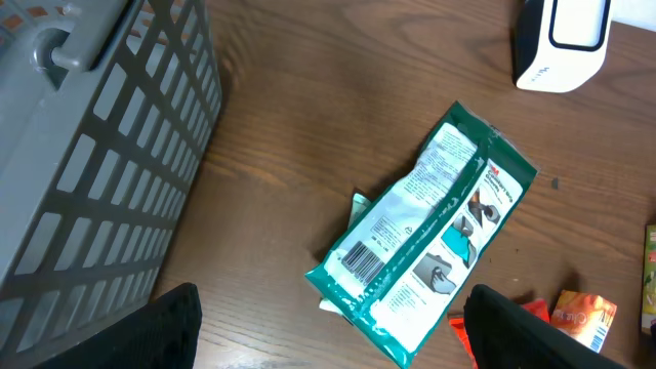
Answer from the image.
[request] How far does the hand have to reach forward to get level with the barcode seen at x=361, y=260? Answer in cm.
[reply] The barcode seen at x=361, y=260 lies ahead of the gripper tips, along the gripper axis, by 20.0 cm.
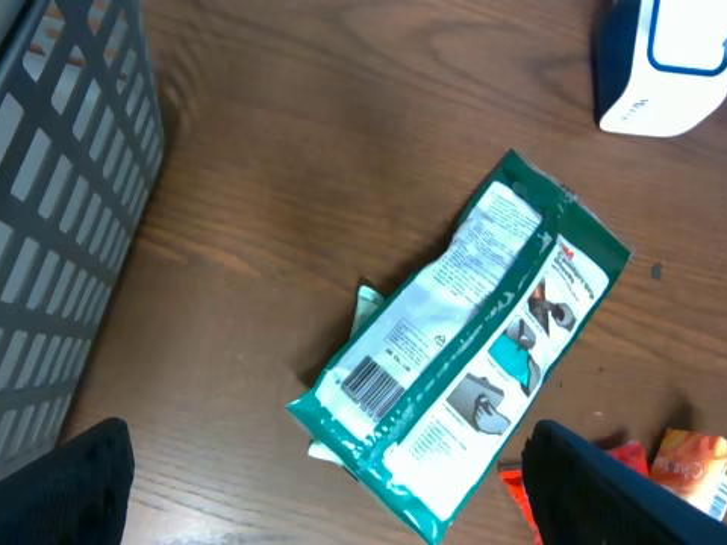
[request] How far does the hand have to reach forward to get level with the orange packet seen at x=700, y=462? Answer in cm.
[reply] The orange packet seen at x=700, y=462 lies ahead of the gripper tips, along the gripper axis, by 18.2 cm.
